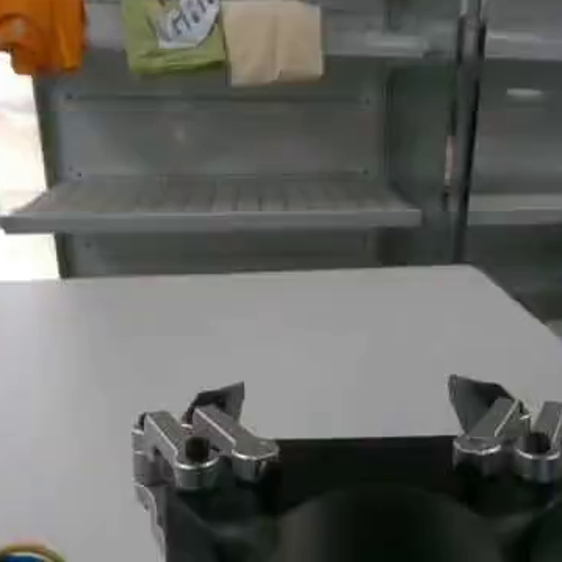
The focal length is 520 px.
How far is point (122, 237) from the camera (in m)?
1.46
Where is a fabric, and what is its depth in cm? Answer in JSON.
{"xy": [274, 24], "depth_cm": 101.6}
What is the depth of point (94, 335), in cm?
47.2
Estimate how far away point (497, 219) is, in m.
1.22
